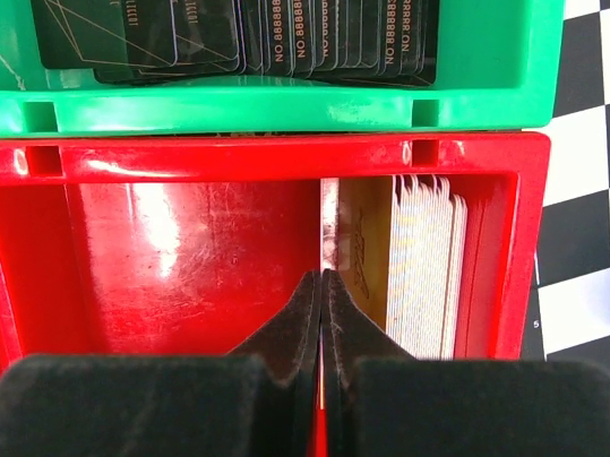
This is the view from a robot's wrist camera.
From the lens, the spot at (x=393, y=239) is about 5.5 inches away.
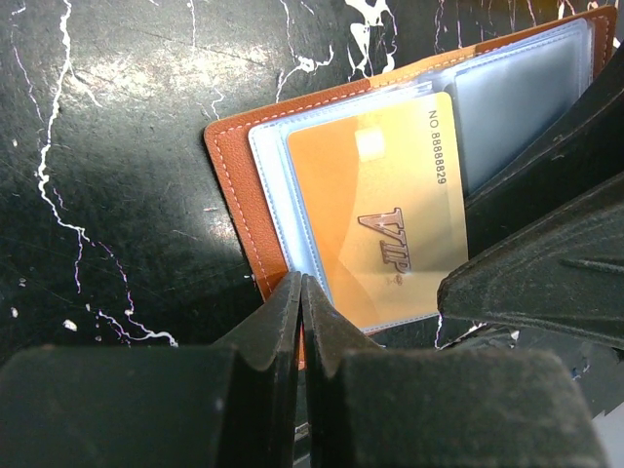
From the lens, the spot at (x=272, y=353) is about 2.9 inches away.
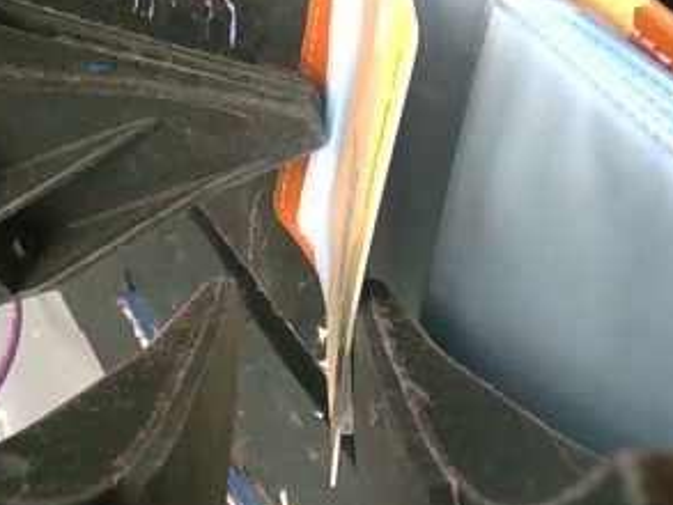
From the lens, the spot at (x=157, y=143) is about 7.5 inches away.
